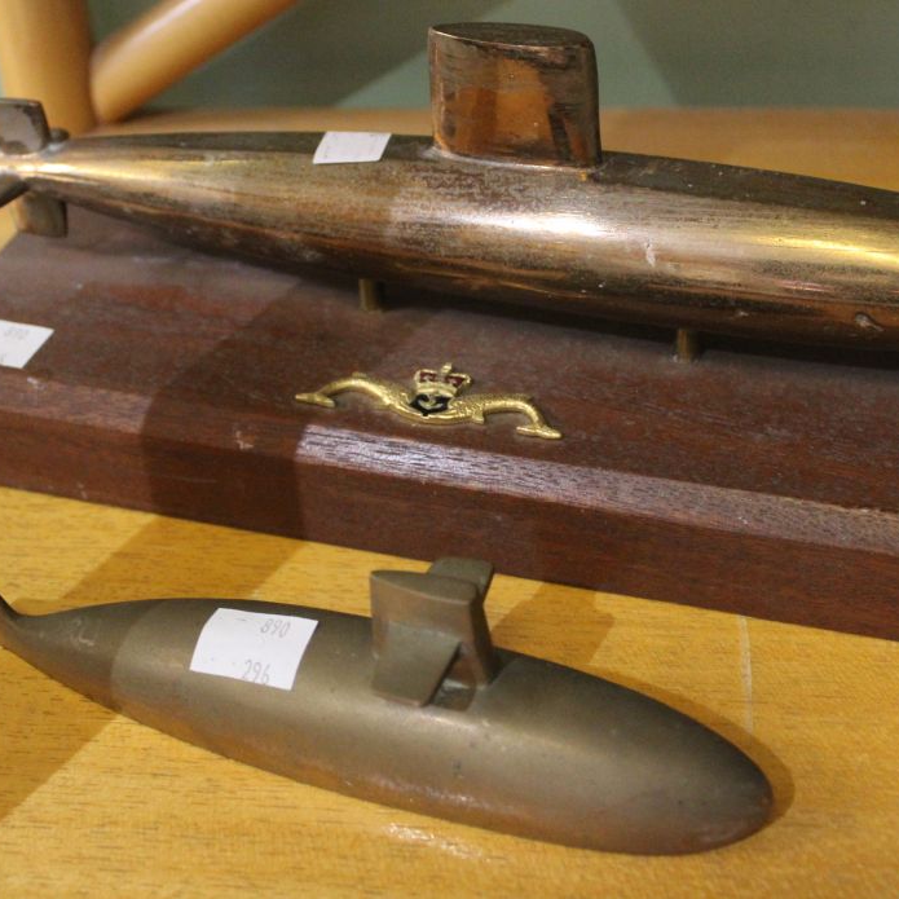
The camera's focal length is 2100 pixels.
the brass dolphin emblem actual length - 6 centimetres.
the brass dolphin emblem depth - 49 centimetres.
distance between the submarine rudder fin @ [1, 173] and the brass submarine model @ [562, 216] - 15 centimetres.
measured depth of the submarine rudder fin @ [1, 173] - 54 centimetres.
